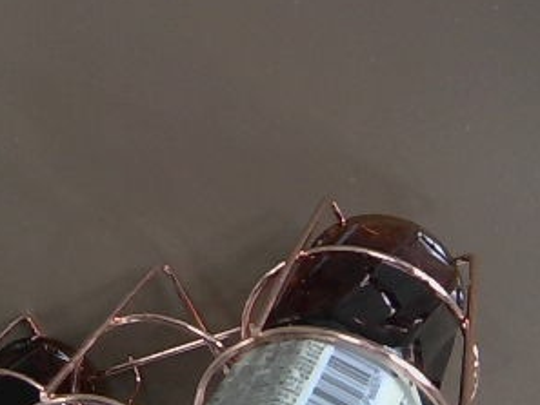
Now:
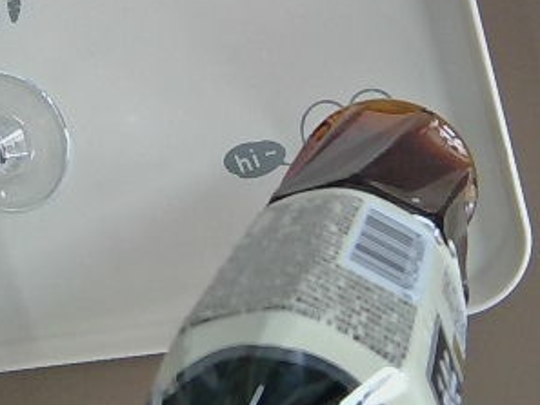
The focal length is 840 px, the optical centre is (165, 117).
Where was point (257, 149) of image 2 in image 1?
out of view
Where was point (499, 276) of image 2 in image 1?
out of view
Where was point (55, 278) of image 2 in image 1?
out of view
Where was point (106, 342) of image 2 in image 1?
out of view
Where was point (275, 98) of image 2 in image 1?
out of view
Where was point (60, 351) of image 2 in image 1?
out of view
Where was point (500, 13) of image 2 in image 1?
out of view
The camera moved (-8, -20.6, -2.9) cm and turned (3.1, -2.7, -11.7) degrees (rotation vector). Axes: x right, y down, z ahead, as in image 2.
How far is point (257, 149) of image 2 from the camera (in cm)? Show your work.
Same point in image 1: out of view, so can't triangulate
Depth ≈ 36.8 cm
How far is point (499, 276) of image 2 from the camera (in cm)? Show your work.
Same point in image 1: out of view, so can't triangulate
Depth ≈ 34.1 cm
